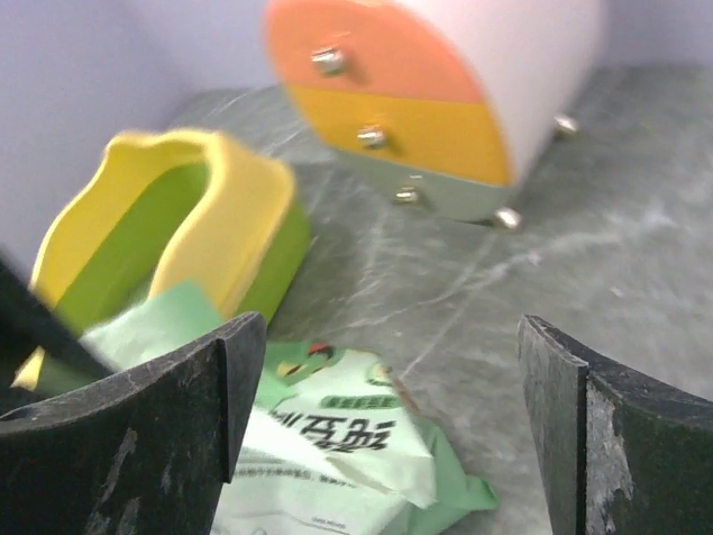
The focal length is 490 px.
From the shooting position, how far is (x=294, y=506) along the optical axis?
0.876ft

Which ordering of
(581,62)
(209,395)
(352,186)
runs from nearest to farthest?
(209,395) < (581,62) < (352,186)

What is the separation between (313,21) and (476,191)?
0.174 meters

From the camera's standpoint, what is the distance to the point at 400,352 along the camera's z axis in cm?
44.0

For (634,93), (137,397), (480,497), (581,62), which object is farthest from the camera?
(634,93)

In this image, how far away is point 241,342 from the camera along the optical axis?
137 mm

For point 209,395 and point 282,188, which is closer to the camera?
point 209,395

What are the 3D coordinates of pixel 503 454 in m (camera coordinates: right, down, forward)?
(0.109, 0.138, 0.349)

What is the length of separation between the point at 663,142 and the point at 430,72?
266mm

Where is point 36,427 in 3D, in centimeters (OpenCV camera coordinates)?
(-4.0, 2.0, 6.6)

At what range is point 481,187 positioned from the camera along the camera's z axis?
380 mm

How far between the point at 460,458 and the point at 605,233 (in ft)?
0.740

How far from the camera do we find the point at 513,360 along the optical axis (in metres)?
0.384

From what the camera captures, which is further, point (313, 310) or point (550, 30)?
point (313, 310)

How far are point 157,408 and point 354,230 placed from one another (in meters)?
0.467

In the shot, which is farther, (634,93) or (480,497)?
(634,93)

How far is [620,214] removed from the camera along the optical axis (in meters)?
0.406

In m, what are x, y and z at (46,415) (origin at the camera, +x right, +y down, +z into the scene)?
(-0.050, 0.024, 0.084)

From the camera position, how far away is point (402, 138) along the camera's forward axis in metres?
0.391

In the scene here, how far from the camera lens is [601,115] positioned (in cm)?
47.4

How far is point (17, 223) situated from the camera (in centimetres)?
82.0

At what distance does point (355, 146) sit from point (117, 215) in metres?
0.324

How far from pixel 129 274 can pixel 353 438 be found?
445 millimetres
